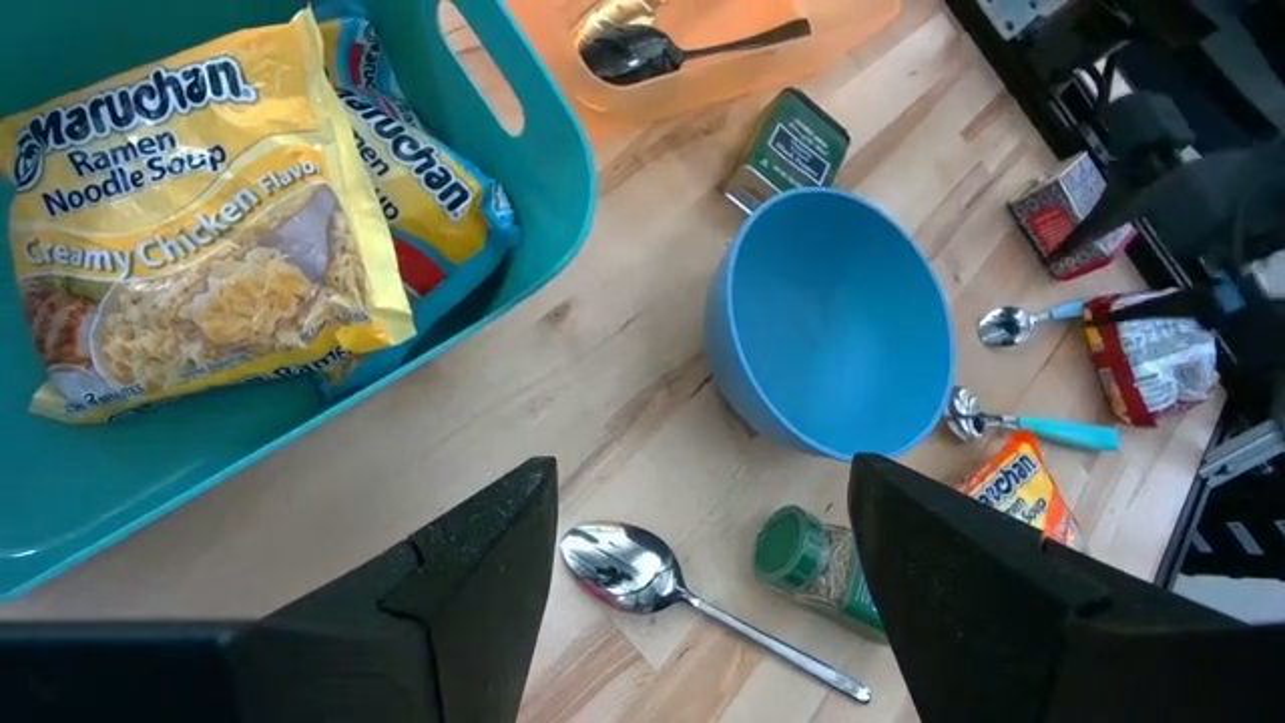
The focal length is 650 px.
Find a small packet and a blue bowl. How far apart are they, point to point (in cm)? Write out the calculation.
Small packet: pixel (1010, 485), depth: about 41.8 cm
Blue bowl: pixel (828, 320), depth: about 41.0 cm
Difference in the image plane: about 16.1 cm
Depth difference = 41.8 - 41.0 = 0.8 cm
Total distance = sqrt(difference in the image plane^2 + depth difference^2) = sqrt(16.1^2 + 0.8^2) = 16.1 cm
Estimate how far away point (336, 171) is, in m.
0.24
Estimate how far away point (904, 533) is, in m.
0.09
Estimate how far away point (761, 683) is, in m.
0.35
